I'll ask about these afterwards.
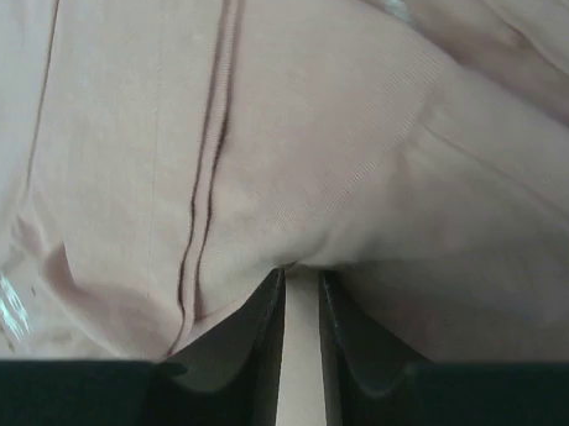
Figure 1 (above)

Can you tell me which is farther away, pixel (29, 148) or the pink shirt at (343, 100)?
pixel (29, 148)
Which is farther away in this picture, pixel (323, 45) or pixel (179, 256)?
pixel (179, 256)
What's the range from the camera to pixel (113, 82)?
0.184 meters
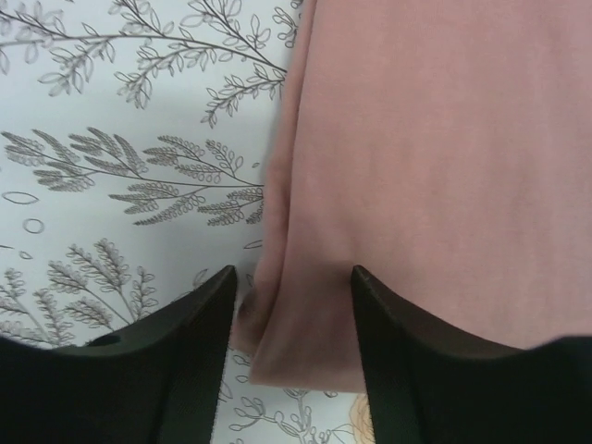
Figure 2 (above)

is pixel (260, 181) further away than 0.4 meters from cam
no
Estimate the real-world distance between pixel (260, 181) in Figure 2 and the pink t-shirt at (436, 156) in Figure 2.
0.075 meters
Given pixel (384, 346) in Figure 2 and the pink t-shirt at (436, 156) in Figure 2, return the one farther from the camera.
the pink t-shirt at (436, 156) in Figure 2
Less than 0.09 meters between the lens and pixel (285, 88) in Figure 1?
no
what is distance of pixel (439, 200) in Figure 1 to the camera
0.121 meters
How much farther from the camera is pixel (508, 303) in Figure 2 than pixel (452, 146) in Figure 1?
0.051 meters
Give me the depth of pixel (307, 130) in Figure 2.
0.140 meters
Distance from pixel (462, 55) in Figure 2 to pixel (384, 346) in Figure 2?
0.129 meters
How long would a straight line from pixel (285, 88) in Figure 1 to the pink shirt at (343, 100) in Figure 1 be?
0.020 meters
